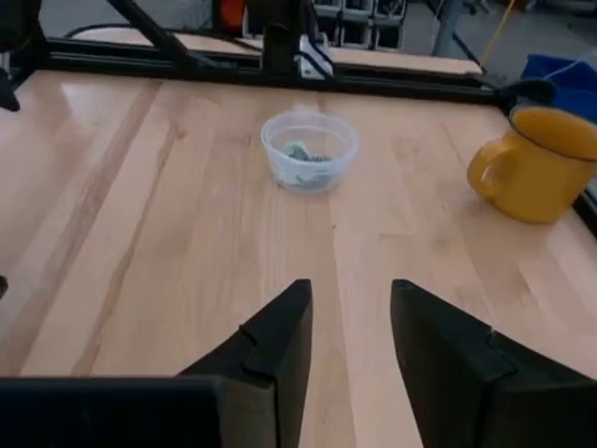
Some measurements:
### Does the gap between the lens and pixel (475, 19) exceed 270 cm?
Yes.

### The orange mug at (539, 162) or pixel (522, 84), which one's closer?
The orange mug at (539, 162).

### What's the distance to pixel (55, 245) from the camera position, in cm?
36.6 cm.

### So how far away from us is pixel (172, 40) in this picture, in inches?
22.8 in.

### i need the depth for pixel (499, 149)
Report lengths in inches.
16.1 in.

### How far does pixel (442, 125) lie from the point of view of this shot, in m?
0.589 m.

